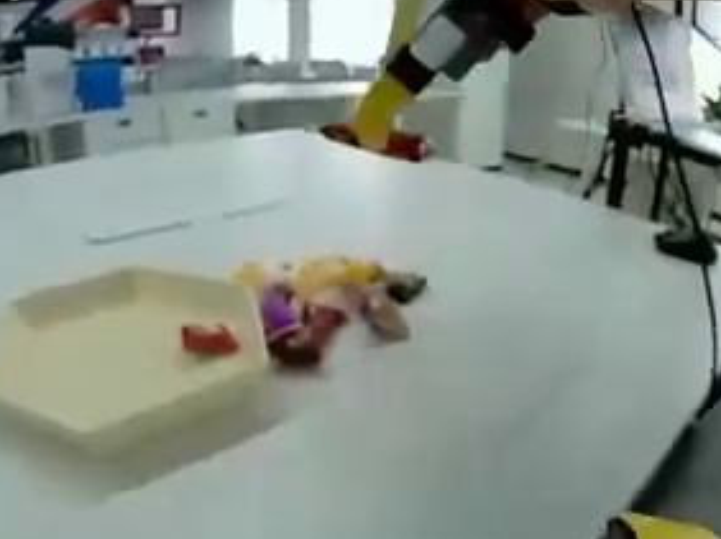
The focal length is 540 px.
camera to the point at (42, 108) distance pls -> 213.9 centimeters.
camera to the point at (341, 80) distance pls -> 467.0 centimeters.
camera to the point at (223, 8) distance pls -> 531.5 centimeters.
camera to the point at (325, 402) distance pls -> 32.7 centimeters.
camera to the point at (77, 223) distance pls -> 64.4 centimeters.
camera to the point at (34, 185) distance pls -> 85.3 centimeters.
